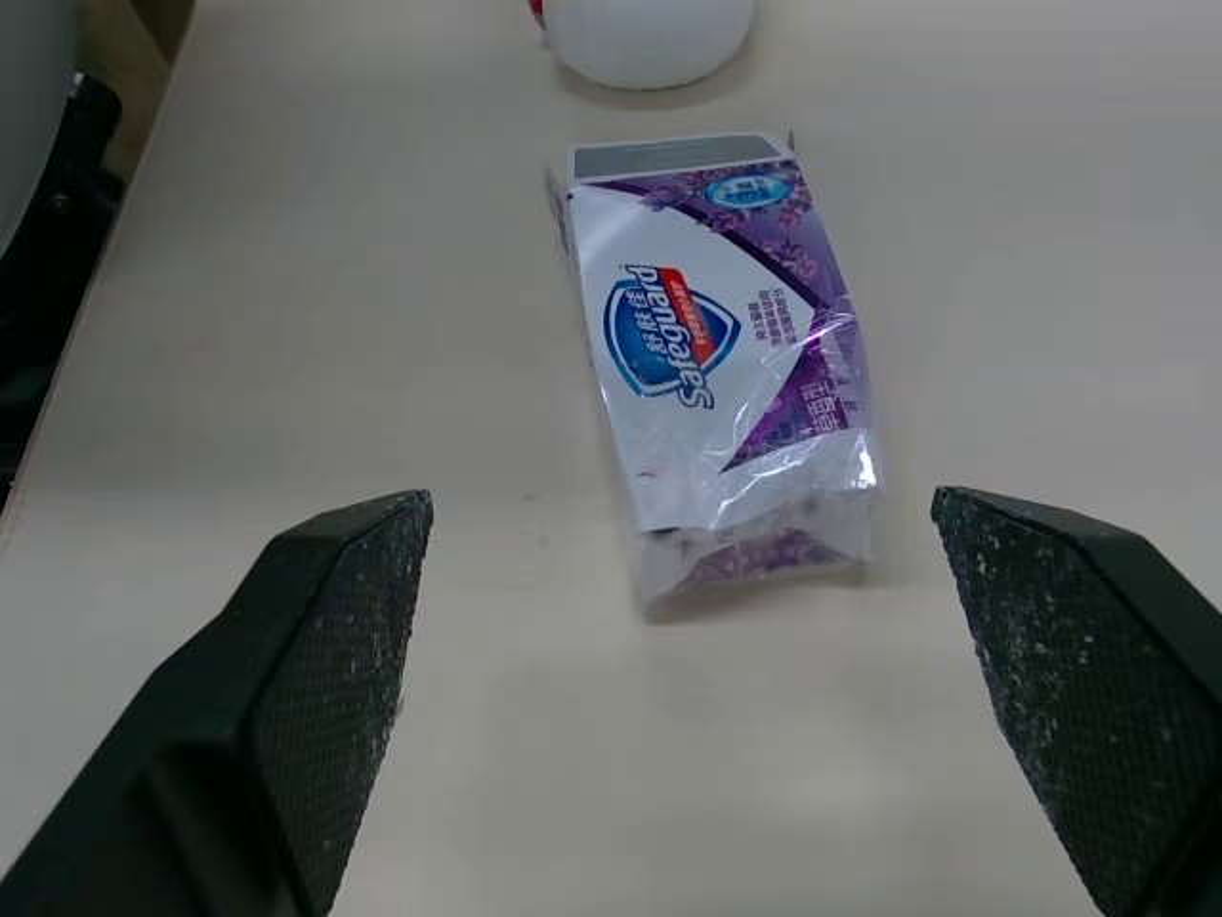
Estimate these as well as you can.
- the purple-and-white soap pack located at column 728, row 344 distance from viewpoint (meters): 0.16
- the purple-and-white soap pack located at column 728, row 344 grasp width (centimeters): 6
